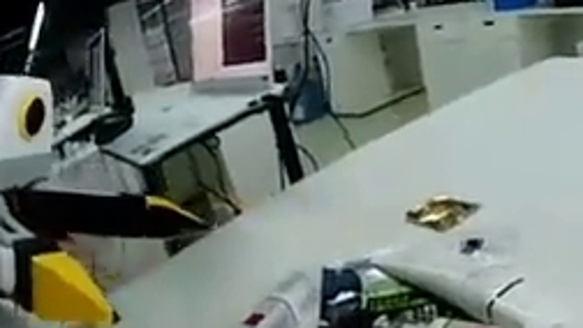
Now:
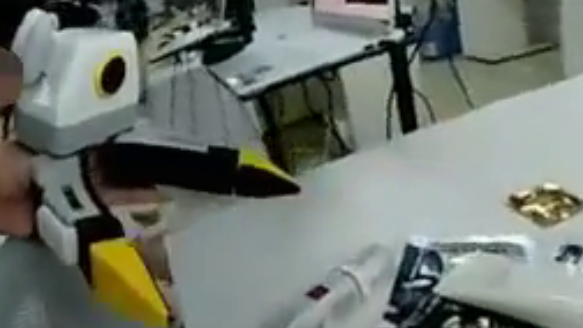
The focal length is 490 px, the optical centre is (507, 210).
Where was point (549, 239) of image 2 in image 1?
[449, 239]
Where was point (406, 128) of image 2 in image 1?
[293, 178]
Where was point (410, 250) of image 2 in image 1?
[328, 273]
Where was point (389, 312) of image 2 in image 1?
[323, 326]
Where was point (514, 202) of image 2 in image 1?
[411, 216]
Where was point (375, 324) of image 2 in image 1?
out of view
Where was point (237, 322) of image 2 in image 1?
out of view
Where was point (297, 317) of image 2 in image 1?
out of view
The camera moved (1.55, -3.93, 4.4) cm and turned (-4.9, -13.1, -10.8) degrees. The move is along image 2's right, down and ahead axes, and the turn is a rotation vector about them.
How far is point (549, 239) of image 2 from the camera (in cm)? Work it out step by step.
Same point in image 1: (449, 239)
Lens distortion: small
Corrected for the turn = (449, 239) rotated by (4.9, 13.1, 10.8) degrees = (560, 196)
Disparity in y = 196 - 239 = -43 px
Pixels from centre = 196 - 210 = -14 px
Depth = (focal length * move down - pixels from centre * move ahead) / disparity = (490 * (-3.93) - (-14) * 4.4) / (-43) = (-1925.7 - (-61.6)) / (-43) = -1864.1 / (-43) = 43.4 cm
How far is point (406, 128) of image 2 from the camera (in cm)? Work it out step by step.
Same point in image 1: (293, 178)
Lens distortion: too large to triangulate
Depth by eye ~ 94.5 cm
